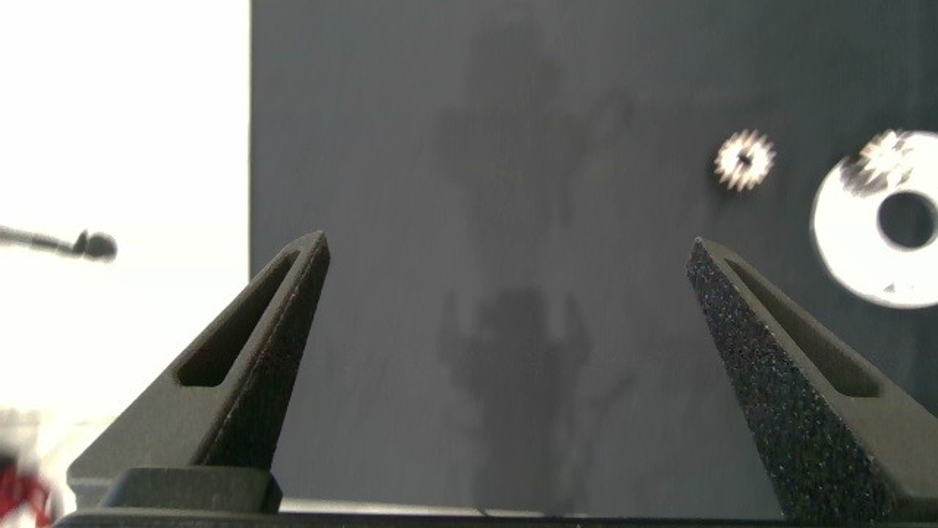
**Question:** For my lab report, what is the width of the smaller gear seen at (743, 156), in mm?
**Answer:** about 47 millimeters

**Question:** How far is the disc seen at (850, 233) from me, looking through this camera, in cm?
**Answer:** about 39.2 centimeters

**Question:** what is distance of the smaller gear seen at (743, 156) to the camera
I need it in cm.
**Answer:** about 38.8 centimeters

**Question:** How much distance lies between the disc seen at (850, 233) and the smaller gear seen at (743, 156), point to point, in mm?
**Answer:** about 112 millimeters

